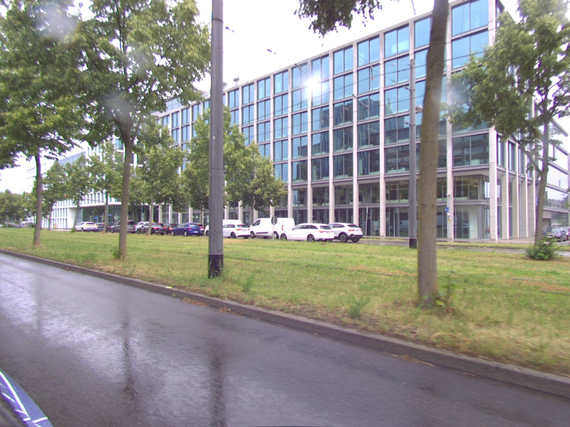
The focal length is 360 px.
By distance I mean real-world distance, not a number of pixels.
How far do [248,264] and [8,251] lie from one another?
40.7 feet

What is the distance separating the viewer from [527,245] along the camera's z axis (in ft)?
68.4

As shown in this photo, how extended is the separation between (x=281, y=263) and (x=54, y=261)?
7.26m

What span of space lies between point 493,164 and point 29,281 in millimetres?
37854

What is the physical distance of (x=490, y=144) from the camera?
34.8m

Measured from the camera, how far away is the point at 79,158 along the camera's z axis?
1836 inches

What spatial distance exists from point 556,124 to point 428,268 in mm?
8954

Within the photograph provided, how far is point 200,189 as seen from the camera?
49.3m

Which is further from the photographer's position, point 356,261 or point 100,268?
point 356,261

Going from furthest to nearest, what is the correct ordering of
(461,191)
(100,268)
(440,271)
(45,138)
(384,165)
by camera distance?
(384,165), (461,191), (45,138), (100,268), (440,271)

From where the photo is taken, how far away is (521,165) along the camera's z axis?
4277 centimetres

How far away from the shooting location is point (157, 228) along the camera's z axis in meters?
42.6

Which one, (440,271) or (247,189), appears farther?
(247,189)

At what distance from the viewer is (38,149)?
52.6ft

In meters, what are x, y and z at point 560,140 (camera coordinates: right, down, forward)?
(10.36, -2.67, 13.12)

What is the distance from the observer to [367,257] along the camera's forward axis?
471 inches

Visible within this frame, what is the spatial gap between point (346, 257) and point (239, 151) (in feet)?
49.4

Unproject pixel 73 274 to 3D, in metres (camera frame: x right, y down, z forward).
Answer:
(-5.40, 1.51, 9.22)

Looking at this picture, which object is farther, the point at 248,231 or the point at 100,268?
the point at 248,231

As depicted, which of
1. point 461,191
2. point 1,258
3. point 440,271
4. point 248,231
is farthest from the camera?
point 461,191

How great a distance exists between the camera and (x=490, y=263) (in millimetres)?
10237

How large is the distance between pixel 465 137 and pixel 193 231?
1187 inches

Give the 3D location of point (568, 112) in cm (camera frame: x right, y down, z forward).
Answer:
(1080, -373, 1331)
